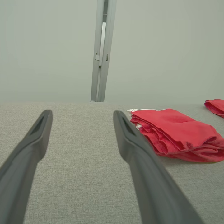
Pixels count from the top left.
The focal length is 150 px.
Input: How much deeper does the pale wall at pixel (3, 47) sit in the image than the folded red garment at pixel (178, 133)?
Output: Estimated 31.5 centimeters.
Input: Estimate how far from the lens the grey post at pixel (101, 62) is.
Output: Roughly 78.7 centimeters from the viewpoint.
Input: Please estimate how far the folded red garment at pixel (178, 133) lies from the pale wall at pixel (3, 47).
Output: Around 78.8 centimeters, point to point.
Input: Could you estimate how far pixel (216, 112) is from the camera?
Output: About 56.8 centimeters from the camera.
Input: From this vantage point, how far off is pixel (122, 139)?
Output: Depth: 9.2 centimeters.
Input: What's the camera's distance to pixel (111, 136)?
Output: It's 35.5 centimeters away.
